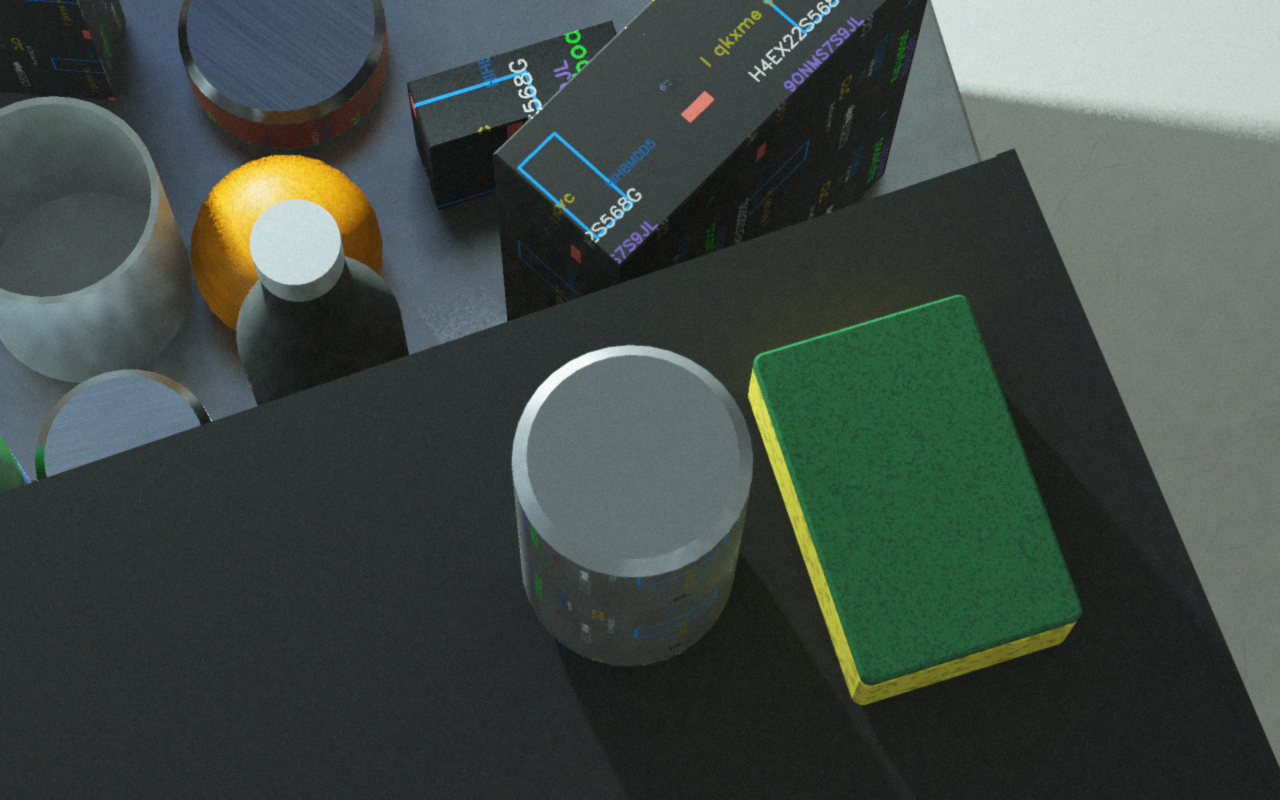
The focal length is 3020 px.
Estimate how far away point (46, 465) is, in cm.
108.6
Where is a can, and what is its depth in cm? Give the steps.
Position in the image: (630, 502)
Edges: (516, 505), (746, 505)
Size in the image = 746 - 516 = 230 px
Actual size ~ 6.3 cm
Distance = focal length * actual size / size in the image = 3020 * 6.3 / 230 = 82.7 cm
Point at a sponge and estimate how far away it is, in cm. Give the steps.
Position in the image: (912, 499)
Edges: (854, 325), (973, 670)
Size in the image = sqrt((973 - 854)**2 + (670 - 325)**2) = 365 px
Actual size ~ 11.1 cm
Distance = focal length * actual size / size in the image = 3020 * 11.1 / 365 = 91.8 cm
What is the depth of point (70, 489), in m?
0.943
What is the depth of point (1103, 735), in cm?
92.4
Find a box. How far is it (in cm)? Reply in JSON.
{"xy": [699, 138], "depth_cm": 102.9}
